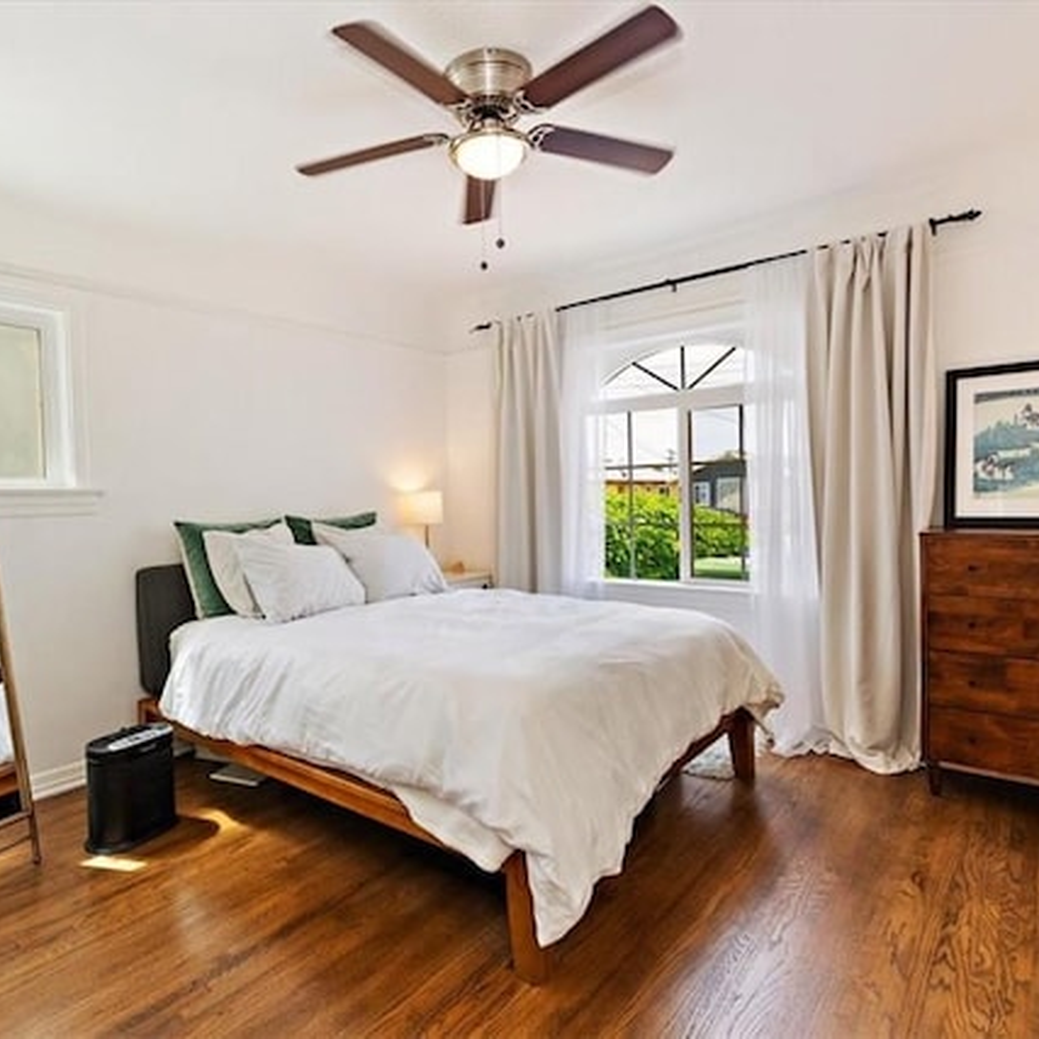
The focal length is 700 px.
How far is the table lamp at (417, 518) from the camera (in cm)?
457.0
